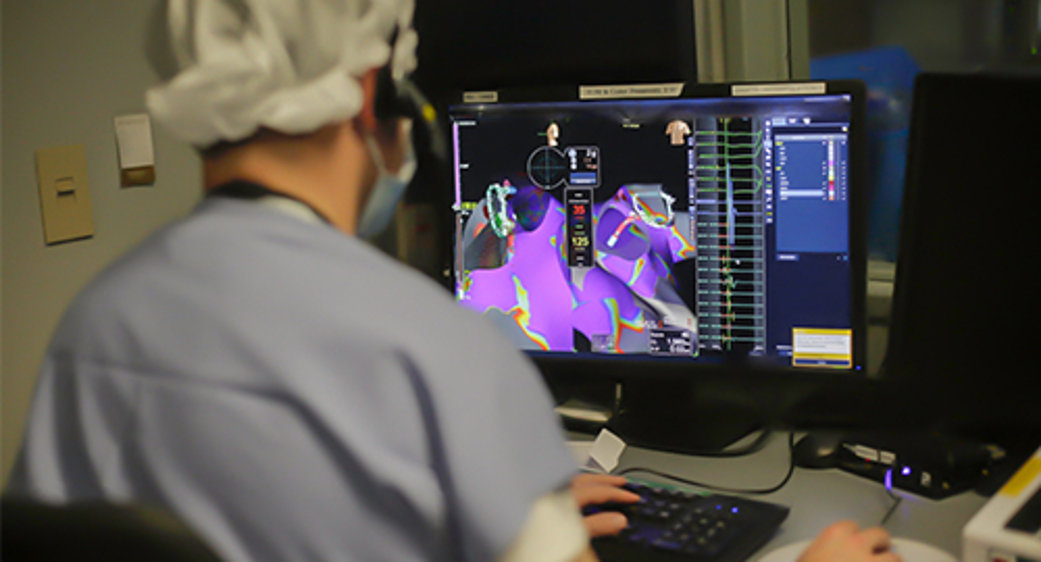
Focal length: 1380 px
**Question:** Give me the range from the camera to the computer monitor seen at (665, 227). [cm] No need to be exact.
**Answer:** That's 155 centimetres.

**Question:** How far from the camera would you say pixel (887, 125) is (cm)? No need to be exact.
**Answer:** 163 centimetres from the camera.

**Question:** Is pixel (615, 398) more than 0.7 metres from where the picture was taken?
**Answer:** Yep.

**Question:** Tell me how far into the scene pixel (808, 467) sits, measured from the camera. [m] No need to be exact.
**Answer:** Pixel (808, 467) sits about 1.51 metres away.

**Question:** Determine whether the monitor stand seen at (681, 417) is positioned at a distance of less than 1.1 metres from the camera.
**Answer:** Nope.

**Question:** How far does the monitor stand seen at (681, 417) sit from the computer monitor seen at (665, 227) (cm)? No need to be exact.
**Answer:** My estimate is 24 centimetres.

